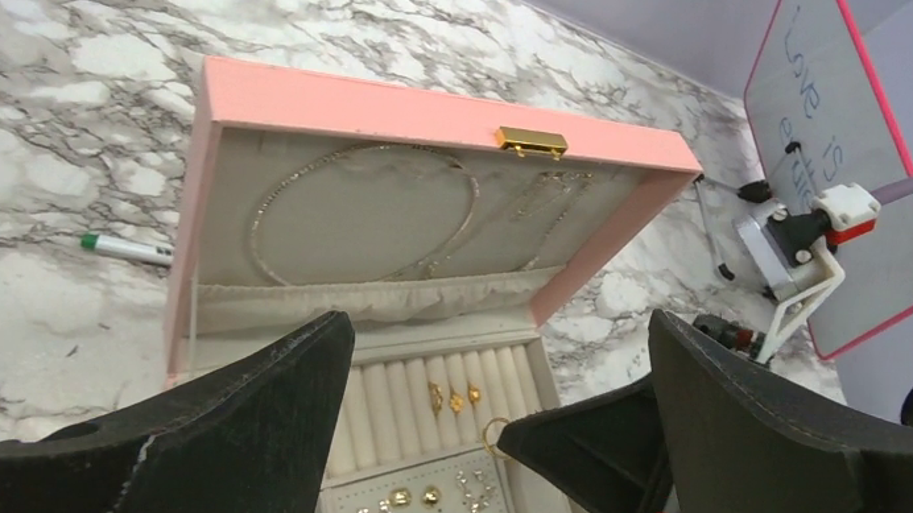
Operator: In top-left-origin pixel coordinates, would checking whether the y of the former near (495,384) exceeds the y of the green cap near (90,241) return true?
Robot: Yes
Operator: From the camera's view, the space between the green cap near (90,241) and the former near (495,384) lies on which side of the green cap near (90,241), right or left?
Robot: Right
Operator: With the camera turned upside down around its lens axis, which side of the green cap near (90,241) would the former near (495,384) be on, right or left?
Robot: Left
